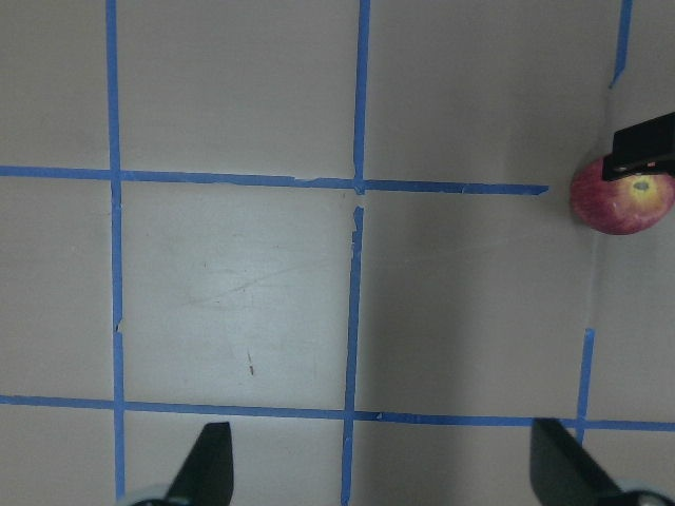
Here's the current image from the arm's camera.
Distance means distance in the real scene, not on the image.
| direct distance point column 427, row 336–point column 442, row 216 | 4.8 in |
| 3D dist point column 594, row 27 to point column 69, row 441 | 26.2 in |
| Euclidean point column 160, row 141–point column 421, row 142 | 9.9 in |
